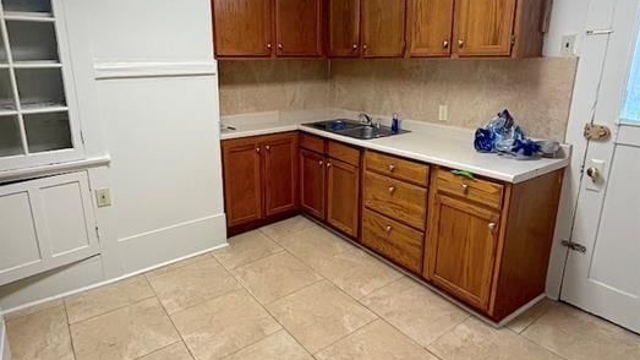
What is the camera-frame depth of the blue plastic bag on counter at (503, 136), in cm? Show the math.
Edges: (473, 144), (540, 145)
True size across the view ≈ 39.9 cm
Size in pixels = √((540 − 473)² + (145 − 144)²) = 67 px
Focal length ≈ 390 px
Distance from the camera = focal length × true size / size in pixels = 390 × 39.9 / 67 = 232.3 cm
